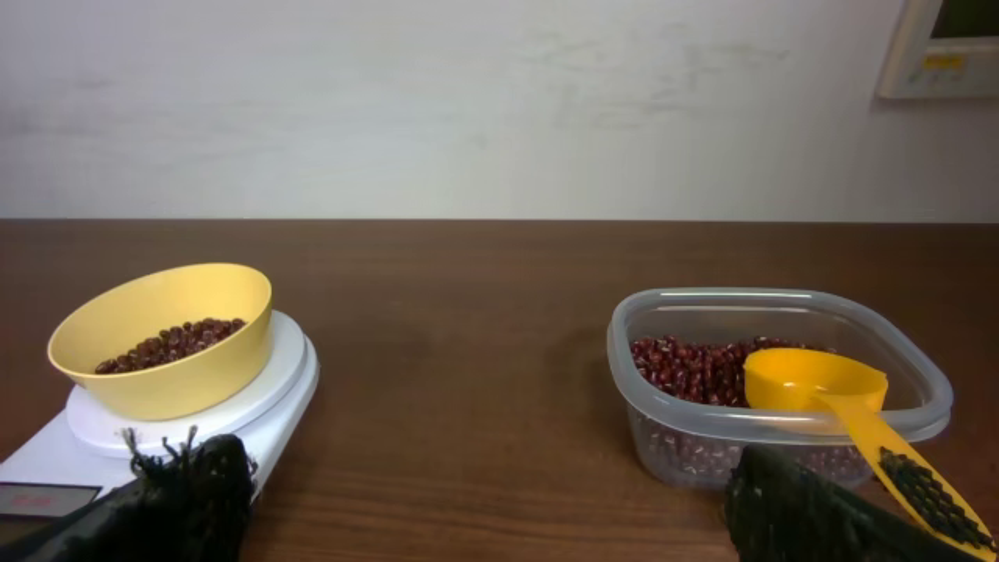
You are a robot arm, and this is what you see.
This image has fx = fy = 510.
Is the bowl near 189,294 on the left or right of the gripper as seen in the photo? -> Left.
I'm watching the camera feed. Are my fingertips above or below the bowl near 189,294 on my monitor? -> Below.
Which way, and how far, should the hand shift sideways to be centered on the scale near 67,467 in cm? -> Left: 24.3 cm.
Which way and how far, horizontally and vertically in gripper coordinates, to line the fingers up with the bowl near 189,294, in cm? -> Left: 21.7 cm, then down: 8.5 cm.
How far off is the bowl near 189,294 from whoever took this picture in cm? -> Approx. 35.6 cm.
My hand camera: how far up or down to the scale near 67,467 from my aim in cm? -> Down: 14.3 cm.
